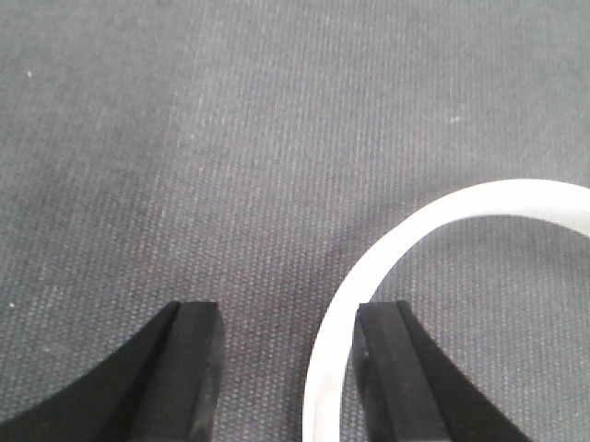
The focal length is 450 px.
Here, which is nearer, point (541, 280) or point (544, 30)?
point (541, 280)

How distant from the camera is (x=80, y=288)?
0.158m

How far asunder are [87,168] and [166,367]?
0.111 meters

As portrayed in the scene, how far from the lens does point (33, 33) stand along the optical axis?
0.600 feet

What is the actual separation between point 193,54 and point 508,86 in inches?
5.57

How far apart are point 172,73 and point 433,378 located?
15.3cm

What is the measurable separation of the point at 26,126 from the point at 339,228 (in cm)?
12.4

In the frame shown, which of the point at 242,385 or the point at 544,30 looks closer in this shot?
the point at 242,385

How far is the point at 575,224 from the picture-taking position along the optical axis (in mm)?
182

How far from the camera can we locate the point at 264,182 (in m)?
0.178

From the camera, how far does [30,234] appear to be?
0.527 ft

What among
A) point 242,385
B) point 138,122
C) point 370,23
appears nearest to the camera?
point 242,385

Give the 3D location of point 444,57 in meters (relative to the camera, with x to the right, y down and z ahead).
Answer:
(0.073, -0.065, 0.208)

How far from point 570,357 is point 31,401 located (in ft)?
0.629

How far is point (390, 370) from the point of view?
8.2cm

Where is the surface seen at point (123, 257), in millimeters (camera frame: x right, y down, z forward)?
(-57, 20, 162)

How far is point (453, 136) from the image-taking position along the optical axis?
0.196 metres

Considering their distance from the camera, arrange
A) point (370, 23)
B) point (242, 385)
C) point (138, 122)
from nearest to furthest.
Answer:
point (242, 385) → point (138, 122) → point (370, 23)

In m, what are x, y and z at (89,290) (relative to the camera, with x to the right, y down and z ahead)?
(-0.067, 0.031, 0.158)

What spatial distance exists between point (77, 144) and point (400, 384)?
0.145 metres

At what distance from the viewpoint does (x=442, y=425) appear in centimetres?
6.7

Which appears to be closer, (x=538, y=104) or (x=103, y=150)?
(x=103, y=150)

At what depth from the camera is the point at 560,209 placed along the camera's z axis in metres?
0.176
